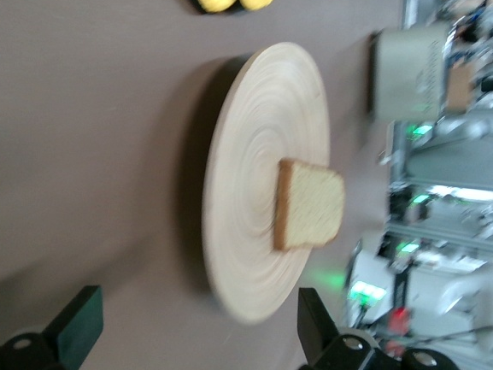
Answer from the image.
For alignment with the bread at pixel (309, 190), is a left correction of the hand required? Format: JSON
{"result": false}
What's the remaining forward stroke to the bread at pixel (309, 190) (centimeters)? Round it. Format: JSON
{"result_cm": 29}
